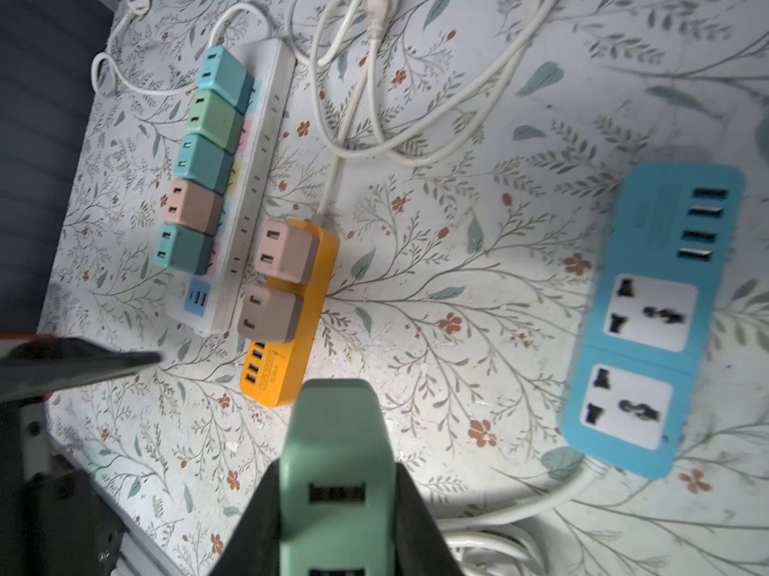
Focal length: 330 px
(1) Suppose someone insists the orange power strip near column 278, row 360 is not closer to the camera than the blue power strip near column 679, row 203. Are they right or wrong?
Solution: Right
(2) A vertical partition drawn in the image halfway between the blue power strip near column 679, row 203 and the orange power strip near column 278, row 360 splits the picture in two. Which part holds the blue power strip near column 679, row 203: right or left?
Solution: Right
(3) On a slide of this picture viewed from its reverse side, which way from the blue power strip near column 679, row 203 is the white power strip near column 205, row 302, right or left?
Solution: Right
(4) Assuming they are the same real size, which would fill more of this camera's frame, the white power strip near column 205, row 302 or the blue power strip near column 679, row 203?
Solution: The blue power strip
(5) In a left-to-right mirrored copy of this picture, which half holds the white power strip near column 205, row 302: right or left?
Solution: Right
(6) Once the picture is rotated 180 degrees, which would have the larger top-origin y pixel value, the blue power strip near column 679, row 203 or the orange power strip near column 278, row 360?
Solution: The blue power strip
